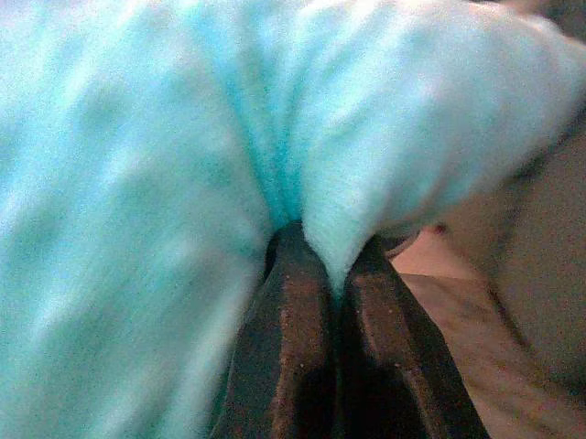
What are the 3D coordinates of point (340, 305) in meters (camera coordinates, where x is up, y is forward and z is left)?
(-0.016, 0.070, -0.009)

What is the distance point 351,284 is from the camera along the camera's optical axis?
0.068 m

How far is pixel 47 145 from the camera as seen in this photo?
0.071m

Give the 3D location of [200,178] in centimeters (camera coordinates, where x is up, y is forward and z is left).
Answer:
(0.9, 7.7, 1.9)

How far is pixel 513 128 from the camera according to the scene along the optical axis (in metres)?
0.100

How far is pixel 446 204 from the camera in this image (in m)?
0.090

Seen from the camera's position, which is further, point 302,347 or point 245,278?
point 245,278

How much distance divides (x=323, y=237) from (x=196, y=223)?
2.6cm

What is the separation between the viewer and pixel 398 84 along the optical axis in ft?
0.275

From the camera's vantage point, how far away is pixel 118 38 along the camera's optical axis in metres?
0.079

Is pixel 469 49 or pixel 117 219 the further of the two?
pixel 469 49

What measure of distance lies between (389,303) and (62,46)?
0.276 ft

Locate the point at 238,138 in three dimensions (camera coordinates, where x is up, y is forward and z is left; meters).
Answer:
(0.018, 0.083, 0.013)

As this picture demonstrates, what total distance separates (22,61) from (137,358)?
6.5 cm

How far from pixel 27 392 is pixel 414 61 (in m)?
0.103

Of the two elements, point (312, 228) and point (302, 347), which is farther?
point (312, 228)

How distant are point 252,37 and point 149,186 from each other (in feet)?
0.148

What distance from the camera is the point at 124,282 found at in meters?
0.068

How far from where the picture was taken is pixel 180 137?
76mm

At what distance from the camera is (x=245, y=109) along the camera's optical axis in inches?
3.37

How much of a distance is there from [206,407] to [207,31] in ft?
0.265
